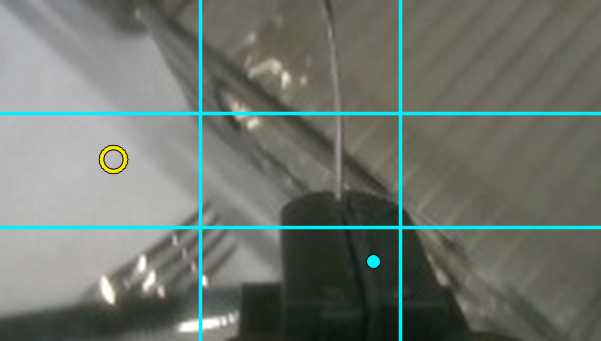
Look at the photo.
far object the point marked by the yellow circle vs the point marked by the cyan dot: point marked by the yellow circle
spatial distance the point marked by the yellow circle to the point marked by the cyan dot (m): 0.177
